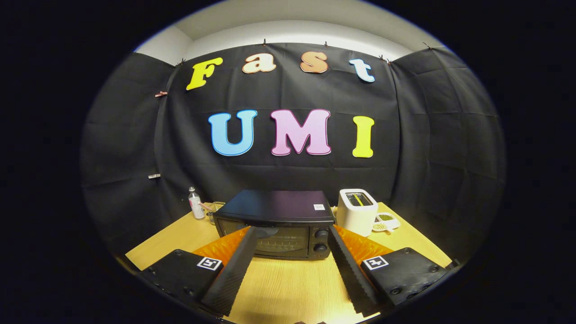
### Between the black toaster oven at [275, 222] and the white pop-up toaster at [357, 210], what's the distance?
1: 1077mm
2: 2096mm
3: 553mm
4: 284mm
4

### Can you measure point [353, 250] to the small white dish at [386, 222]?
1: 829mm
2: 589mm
2

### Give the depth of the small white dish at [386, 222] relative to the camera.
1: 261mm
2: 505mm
2

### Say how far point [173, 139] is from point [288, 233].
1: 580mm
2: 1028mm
2

